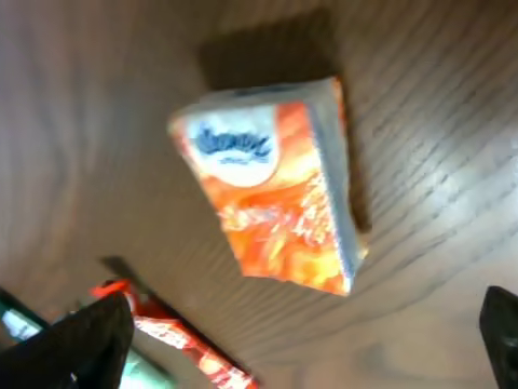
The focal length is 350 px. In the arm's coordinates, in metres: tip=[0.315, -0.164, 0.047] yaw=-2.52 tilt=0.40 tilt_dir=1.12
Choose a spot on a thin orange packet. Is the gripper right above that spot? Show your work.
Thin orange packet: pixel (258, 136)
Where the gripper would land: (330, 249)
Error right in the image ≈ -0.023 m
Error up in the image ≈ 0.038 m
Image right, in the arm's axes = (cos(yaw), sin(yaw)) = (cos(-2.52), sin(-2.52)) = (-0.813, -0.582)
Image up, in the arm's axes = (-sin(yaw), cos(yaw)) = (0.582, -0.813)
Move = error right * image right + error up * image up = -0.023 * (-0.813, -0.582) + 0.038 * (0.582, -0.813) = (0.041, -0.018) m
Target = tip + move = (0.315, -0.164) + (0.041, -0.018) = (0.356, -0.182) m
Distance to move = sqrt(0.041^2 + (-0.018)^2) = 0.045 m
Lined up (within 0.02 m)? 0.045 >= 0.02, so no
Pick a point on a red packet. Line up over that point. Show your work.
Red packet: pixel (158, 323)
Where the gripper would land: (330, 249)
Error right in the image ≈ -0.131 m
Error up in the image ≈ -0.141 m
Image right, in the arm's axes = (cos(yaw), sin(yaw)) = (cos(-2.52), sin(-2.52)) = (-0.813, -0.582)
Image up, in the arm's axes = (-sin(yaw), cos(yaw)) = (0.582, -0.813)
Move = error right * image right + error up * image up = -0.131 * (-0.813, -0.582) + (-0.141) * (0.582, -0.813) = (0.024, 0.191) m
Target = tip + move = (0.315, -0.164) + (0.024, 0.191) = (0.339, 0.027) m
Distance to move = sqrt(0.024^2 + 0.191^2) = 0.193 m
Lined up before the move (within 0.02 m)? 0.193 >= 0.02, so no
